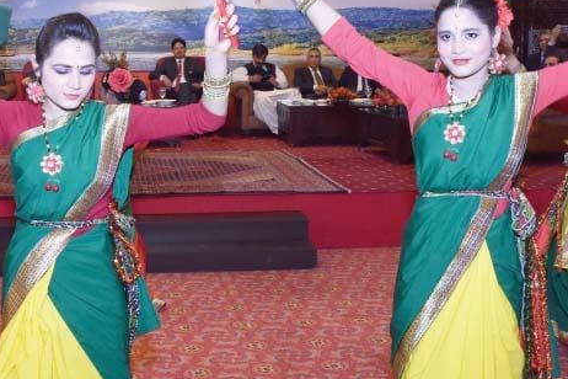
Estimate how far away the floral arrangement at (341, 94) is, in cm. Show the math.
Edge pixels: (328, 96), (358, 95)
True size ~ 31.5 cm
Apparent size = sqrt((358 - 328)**2 + (96 - 95)**2) = 30 px
Focal length ~ 840 px
Depth = focal length * true size / apparent size = 840 * 31.5 / 30 = 882.0 cm
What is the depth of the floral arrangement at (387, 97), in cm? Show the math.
Edge pixels: (370, 99), (398, 99)
True size ~ 27.2 cm
Apparent size = 398 - 370 = 28 px
Depth = focal length * true size / apparent size = 840 * 27.2 / 28 = 816.0 cm
